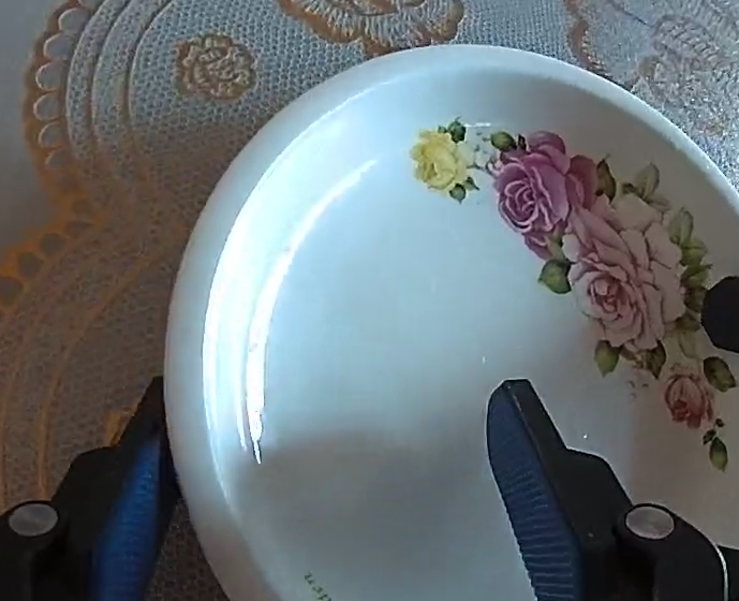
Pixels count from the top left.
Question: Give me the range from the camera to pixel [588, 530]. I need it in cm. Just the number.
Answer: 8.0

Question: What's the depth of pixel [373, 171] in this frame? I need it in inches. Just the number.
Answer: 5.4

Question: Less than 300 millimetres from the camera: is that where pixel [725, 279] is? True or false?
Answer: True.

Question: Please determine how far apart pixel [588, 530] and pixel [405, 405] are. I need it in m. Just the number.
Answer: 0.061

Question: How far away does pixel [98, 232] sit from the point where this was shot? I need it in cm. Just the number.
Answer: 13.3

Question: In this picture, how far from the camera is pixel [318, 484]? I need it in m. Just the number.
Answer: 0.125

